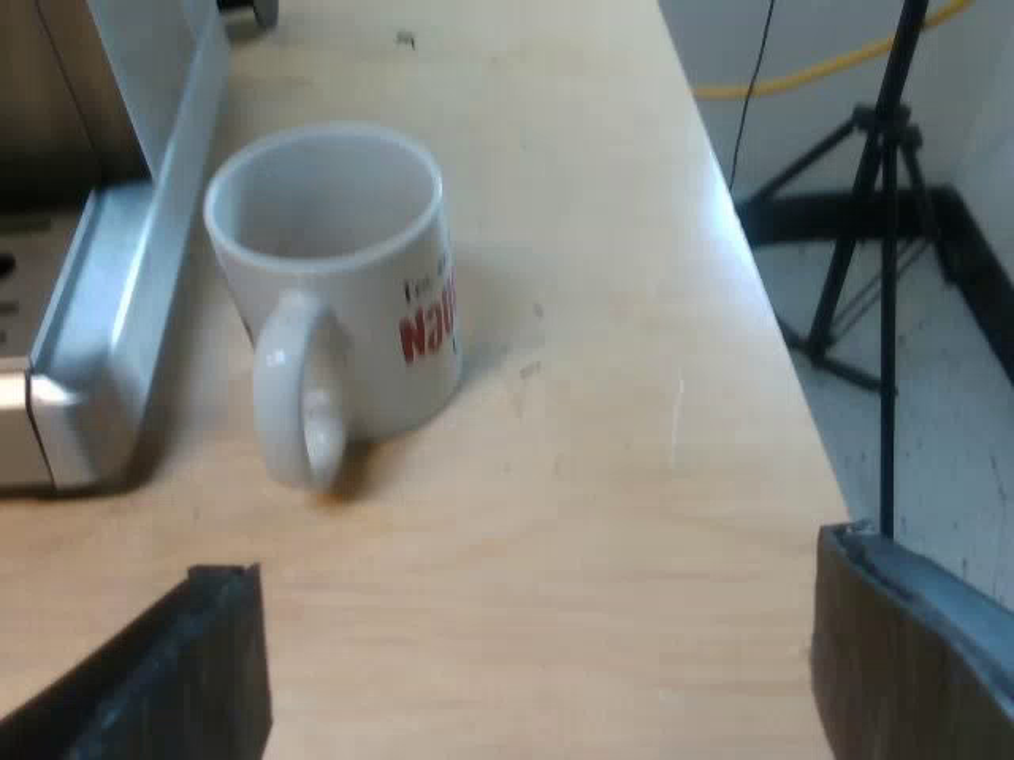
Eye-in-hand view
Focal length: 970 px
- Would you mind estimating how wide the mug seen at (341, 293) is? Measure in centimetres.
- approx. 7.8 centimetres
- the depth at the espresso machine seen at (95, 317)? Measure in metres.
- approx. 0.359 metres
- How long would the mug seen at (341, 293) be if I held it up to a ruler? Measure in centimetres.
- approx. 12.1 centimetres
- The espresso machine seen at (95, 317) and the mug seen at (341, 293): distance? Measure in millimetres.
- approx. 105 millimetres
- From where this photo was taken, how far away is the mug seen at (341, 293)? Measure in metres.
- approx. 0.320 metres
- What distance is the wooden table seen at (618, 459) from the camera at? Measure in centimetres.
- approx. 37.6 centimetres
